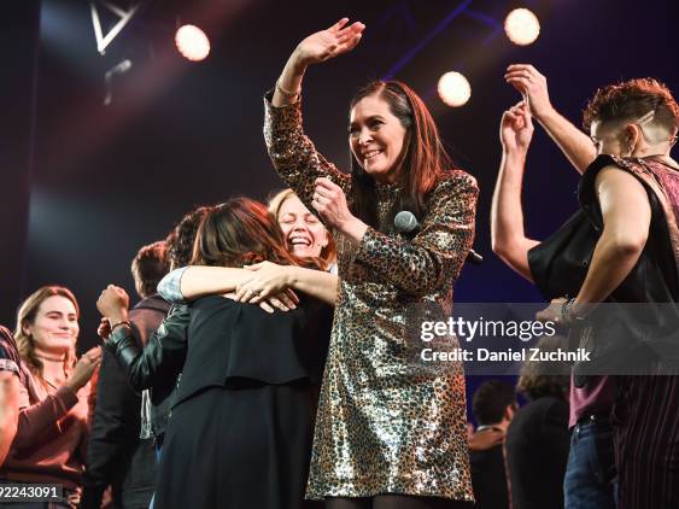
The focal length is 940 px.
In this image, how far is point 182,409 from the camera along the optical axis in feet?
8.40

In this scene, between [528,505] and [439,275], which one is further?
[528,505]

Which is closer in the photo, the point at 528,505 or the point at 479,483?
the point at 528,505

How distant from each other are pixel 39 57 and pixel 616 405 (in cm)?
610

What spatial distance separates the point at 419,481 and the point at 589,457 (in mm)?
989

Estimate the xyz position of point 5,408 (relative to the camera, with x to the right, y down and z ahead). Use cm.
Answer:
(-123, 57, 346)

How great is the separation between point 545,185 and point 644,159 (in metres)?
4.57

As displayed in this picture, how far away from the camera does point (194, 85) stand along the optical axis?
7.62 meters

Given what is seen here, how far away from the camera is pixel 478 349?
3.39 m

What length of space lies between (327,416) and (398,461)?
0.73 feet

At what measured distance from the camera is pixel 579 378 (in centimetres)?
271

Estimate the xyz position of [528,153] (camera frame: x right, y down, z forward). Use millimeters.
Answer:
(1425, -758, 7077)

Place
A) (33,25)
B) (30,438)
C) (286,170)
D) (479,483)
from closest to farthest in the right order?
(286,170)
(30,438)
(479,483)
(33,25)

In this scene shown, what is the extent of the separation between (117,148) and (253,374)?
5470 mm

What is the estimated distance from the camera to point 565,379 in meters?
3.85

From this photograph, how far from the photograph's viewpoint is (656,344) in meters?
2.25

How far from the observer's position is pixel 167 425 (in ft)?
9.27

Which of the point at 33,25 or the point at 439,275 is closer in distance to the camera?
the point at 439,275

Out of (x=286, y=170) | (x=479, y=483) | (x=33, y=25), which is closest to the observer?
(x=286, y=170)

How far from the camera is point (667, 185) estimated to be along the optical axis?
2333 millimetres

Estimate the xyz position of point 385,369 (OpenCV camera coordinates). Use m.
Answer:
(0.11, 0.27, 2.17)

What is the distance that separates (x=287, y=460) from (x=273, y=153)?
829 mm

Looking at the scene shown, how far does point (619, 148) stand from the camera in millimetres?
2666
